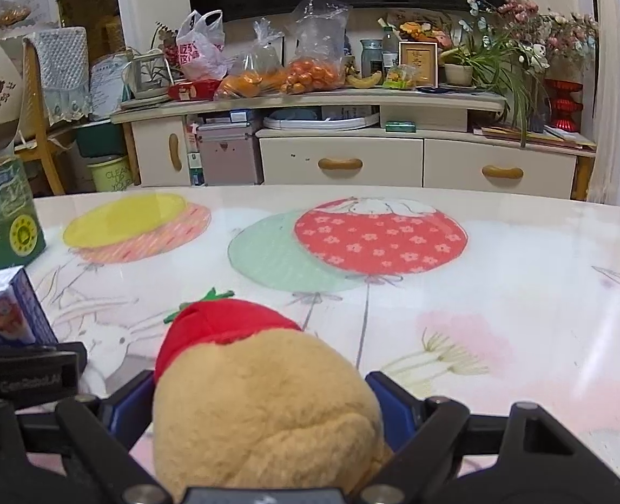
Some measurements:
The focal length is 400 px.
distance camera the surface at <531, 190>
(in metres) ~1.118 metres
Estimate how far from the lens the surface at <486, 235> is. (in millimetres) ~296 millimetres
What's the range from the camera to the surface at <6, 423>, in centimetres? ~6.2 centimetres
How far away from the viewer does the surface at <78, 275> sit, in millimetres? ~283 millimetres
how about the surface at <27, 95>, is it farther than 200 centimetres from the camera no
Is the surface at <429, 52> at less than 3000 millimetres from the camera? yes
